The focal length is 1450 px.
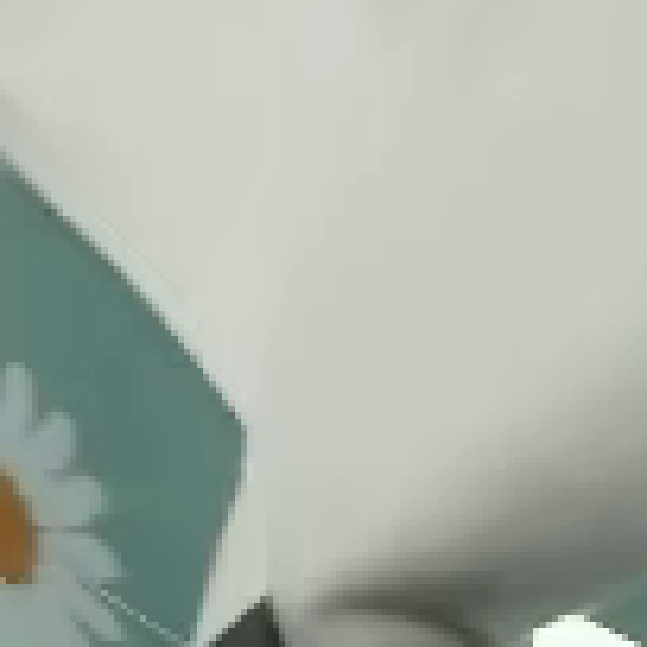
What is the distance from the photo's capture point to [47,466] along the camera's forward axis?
412mm

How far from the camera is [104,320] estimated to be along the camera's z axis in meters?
0.370

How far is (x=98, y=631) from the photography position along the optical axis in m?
0.413

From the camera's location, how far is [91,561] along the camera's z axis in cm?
40.6

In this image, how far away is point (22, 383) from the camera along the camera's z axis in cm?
41.0
